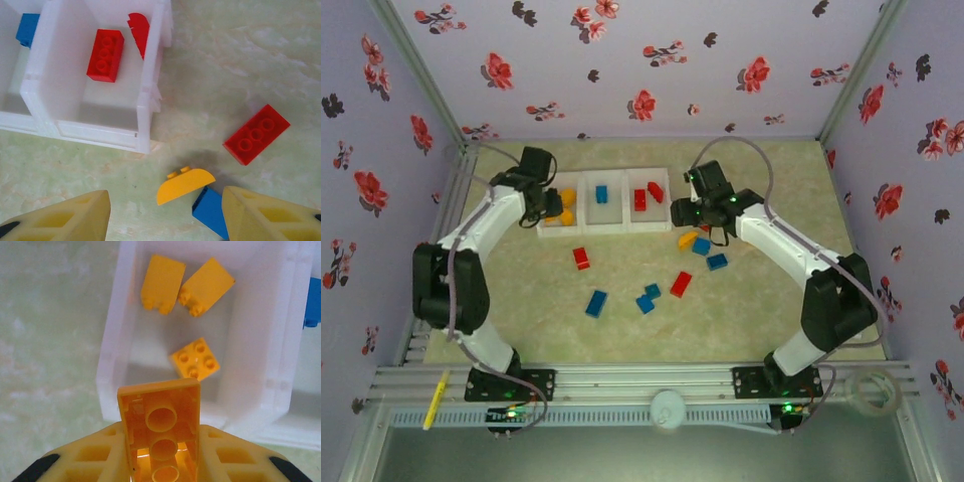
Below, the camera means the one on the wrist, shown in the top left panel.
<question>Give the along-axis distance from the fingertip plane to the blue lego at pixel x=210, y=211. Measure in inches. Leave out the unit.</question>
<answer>2.6</answer>
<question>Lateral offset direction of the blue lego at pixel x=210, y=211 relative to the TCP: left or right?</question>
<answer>right</answer>
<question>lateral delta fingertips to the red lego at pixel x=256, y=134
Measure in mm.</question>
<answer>right by 100</answer>
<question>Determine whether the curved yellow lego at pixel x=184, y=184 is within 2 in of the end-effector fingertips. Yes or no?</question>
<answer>No.</answer>
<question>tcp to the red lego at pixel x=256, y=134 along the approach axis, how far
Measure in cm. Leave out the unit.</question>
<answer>11.4</answer>
